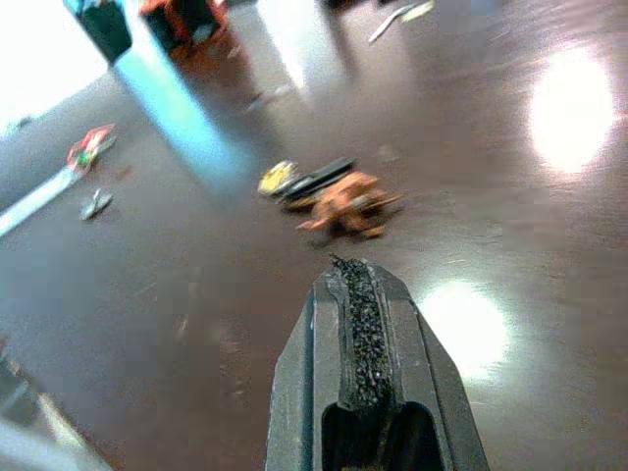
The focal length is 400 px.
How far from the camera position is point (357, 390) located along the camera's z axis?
0.221ft

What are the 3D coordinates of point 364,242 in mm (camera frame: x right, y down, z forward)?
(21, 4, 172)

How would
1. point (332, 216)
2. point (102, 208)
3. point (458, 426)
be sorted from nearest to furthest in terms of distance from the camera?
point (458, 426) < point (332, 216) < point (102, 208)

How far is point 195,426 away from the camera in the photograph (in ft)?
0.463

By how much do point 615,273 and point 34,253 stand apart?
1.221ft

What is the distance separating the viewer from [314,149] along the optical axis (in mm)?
247

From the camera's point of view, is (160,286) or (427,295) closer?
(427,295)

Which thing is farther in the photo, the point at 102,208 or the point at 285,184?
the point at 102,208

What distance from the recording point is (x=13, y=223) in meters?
0.389

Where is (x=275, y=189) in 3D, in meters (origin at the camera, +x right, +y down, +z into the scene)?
(-0.023, -0.025, 0.230)

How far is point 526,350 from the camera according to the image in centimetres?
11.2

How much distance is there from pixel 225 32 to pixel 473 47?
0.495 metres

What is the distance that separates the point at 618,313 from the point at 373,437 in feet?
0.282

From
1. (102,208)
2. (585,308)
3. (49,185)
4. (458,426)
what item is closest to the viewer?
(458,426)

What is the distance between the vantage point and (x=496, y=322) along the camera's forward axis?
0.122 metres

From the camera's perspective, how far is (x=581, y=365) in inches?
4.10

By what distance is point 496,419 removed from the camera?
103 millimetres

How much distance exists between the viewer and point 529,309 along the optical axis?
121mm

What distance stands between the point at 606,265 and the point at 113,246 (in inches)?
10.72

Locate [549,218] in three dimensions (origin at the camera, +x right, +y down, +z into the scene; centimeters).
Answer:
(8.3, -0.5, 14.1)

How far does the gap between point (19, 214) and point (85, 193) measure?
3.85 inches

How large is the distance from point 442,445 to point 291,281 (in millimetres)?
118

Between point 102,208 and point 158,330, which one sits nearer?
point 158,330
